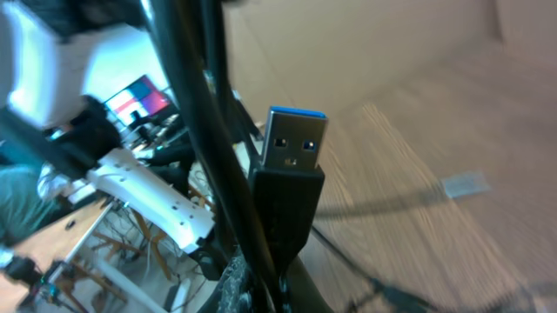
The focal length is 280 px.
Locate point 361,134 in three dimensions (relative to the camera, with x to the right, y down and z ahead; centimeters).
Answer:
(23.8, -5.7, 78.5)

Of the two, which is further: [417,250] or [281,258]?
[417,250]

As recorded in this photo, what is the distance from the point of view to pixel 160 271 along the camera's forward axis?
1.824m

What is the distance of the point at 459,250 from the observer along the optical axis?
1.315 feet

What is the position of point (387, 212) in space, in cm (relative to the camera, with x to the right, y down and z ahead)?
(20.6, 10.7, 52.1)

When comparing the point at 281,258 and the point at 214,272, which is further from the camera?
the point at 214,272

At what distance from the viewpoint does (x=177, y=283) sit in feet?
5.554

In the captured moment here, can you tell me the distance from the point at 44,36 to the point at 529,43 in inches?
39.00

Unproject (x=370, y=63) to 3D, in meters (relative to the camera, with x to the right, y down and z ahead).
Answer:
(0.296, -0.286, 0.883)

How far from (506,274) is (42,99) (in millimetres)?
607

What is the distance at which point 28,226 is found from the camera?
5.184 feet

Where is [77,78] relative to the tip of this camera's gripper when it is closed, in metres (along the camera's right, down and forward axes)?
(-0.232, -0.124, 0.232)

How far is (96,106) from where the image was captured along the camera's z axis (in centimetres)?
42.1

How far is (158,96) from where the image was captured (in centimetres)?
210.7

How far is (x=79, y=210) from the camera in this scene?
1499 mm

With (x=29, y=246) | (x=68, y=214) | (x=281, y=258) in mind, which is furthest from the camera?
(x=68, y=214)

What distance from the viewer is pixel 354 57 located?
0.875 m

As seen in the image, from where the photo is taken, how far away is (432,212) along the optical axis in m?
0.472

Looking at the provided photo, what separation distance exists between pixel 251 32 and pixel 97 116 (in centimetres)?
55.6

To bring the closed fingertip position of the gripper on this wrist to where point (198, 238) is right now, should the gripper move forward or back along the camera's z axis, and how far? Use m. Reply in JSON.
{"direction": "forward", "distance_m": 0.329}

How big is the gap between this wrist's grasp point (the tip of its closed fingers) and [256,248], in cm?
2.6

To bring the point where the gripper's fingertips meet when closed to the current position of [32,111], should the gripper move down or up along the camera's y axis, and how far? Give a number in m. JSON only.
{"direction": "up", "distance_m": 0.089}

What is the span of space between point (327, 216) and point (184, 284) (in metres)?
1.397

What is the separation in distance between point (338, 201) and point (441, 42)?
617 mm

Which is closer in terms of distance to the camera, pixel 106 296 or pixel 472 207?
pixel 472 207

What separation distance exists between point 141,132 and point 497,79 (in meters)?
2.016

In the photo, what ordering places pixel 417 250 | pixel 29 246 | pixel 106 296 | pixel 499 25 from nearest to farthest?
pixel 417 250
pixel 499 25
pixel 29 246
pixel 106 296
